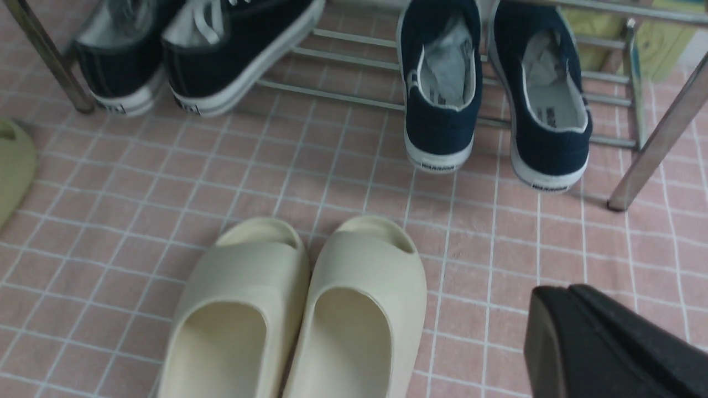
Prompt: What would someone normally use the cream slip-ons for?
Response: Wearing on their feet

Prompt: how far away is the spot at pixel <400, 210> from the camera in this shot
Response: 58.7 cm.

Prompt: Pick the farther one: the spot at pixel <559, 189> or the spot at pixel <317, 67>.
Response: The spot at pixel <317, 67>.

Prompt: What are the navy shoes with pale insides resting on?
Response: They are resting on a metal rack.

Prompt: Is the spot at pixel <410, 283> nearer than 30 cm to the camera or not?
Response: No.

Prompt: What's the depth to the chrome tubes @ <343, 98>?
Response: 68.9 cm.

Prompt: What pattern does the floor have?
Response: The floor has a grid of small pinkish-brown square tiles with pale grout lines.

